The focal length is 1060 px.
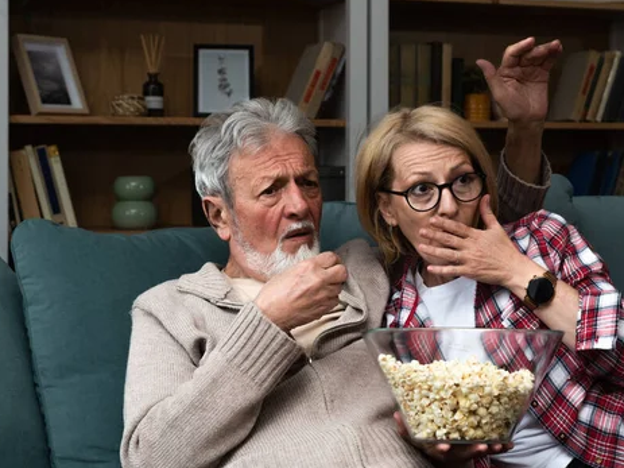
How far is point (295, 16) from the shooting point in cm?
371

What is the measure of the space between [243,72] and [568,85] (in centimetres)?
119

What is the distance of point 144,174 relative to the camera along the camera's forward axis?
11.9 ft

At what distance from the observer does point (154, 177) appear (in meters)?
3.63

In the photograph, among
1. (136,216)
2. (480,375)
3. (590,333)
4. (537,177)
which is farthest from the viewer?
(136,216)

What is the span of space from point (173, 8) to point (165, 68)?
0.20 meters

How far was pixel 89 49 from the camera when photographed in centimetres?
352

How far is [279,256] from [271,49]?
2.02 m

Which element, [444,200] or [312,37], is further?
[312,37]

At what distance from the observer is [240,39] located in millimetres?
3639

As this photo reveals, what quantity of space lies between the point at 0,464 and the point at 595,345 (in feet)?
2.95

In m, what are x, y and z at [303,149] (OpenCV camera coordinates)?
(-0.01, -0.15, 1.83)

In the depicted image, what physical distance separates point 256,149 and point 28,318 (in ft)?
1.57

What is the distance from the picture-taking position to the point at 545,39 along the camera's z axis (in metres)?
3.97

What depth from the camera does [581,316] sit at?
5.12 ft

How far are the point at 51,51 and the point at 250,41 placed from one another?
71 cm

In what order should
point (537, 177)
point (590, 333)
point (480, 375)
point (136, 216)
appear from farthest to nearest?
point (136, 216) > point (537, 177) > point (590, 333) > point (480, 375)

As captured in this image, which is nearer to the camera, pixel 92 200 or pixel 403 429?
pixel 403 429

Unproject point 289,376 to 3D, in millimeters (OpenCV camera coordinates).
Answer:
(-35, 221, 1637)

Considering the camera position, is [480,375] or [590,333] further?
[590,333]

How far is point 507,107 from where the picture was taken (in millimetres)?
1763

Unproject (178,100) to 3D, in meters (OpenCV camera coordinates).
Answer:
(-0.46, -0.46, 3.62)

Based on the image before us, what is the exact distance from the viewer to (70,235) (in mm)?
1872
